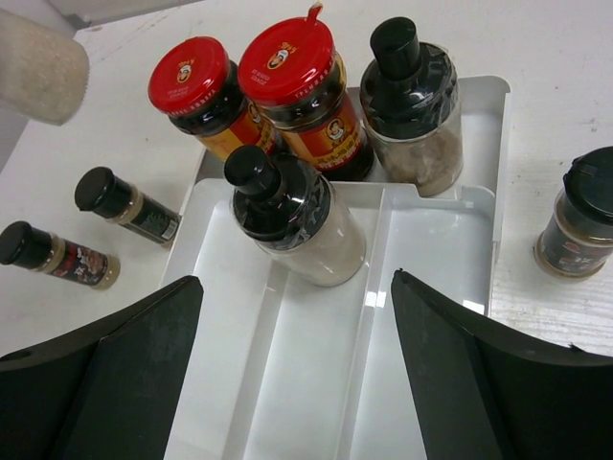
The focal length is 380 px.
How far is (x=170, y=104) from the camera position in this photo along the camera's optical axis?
0.858 ft

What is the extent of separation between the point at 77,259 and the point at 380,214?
0.295 metres

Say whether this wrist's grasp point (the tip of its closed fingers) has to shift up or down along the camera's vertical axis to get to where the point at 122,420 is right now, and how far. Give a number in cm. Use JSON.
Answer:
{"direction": "down", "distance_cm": 2.5}

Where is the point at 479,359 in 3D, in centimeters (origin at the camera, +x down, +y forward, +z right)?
(2.5, 7.3, 3.3)

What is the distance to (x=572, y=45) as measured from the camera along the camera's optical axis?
31.5cm

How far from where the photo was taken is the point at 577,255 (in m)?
0.215

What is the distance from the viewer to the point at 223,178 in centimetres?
35.0

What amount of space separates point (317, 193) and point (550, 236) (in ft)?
0.477

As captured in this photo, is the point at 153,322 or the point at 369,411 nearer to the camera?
the point at 153,322

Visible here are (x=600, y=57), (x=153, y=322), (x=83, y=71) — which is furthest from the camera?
(x=600, y=57)

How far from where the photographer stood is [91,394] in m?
0.076

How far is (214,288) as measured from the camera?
0.350 metres

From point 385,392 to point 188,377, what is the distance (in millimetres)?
171

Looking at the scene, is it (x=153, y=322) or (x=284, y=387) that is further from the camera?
(x=284, y=387)

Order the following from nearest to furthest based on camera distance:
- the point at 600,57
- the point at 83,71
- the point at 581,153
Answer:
the point at 83,71, the point at 581,153, the point at 600,57

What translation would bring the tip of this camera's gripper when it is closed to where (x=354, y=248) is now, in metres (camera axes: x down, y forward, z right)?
(-0.008, 0.135, 0.040)

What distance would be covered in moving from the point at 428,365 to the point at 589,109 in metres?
0.294

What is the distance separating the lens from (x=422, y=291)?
0.118 meters

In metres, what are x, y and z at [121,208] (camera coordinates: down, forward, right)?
(-0.021, 0.321, -0.160)

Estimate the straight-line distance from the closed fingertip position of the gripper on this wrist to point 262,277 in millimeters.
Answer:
192

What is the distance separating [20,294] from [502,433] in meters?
0.551

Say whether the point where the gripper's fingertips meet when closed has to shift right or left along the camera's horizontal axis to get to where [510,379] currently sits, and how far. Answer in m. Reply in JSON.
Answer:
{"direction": "right", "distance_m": 0.038}

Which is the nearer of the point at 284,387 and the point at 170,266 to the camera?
the point at 284,387

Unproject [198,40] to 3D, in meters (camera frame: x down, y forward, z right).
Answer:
(-0.142, 0.275, -0.081)

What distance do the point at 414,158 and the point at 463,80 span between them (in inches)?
3.63

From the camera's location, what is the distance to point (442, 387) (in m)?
0.093

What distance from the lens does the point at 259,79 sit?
0.768ft
